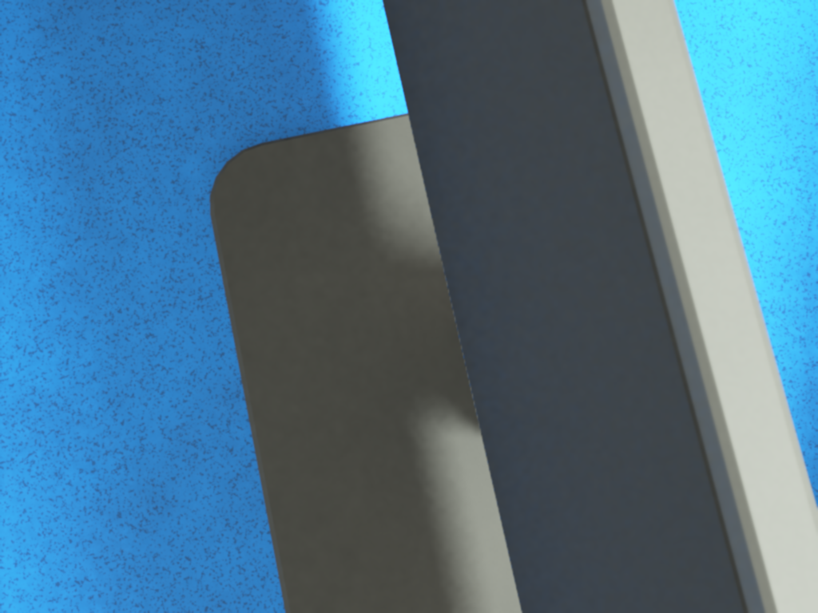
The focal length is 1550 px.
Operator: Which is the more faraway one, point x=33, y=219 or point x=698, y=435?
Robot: Point x=33, y=219
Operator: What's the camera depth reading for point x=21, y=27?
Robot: 25.3 inches
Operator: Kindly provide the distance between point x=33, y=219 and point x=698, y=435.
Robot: 19.3 inches
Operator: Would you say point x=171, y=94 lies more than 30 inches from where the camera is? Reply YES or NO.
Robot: NO
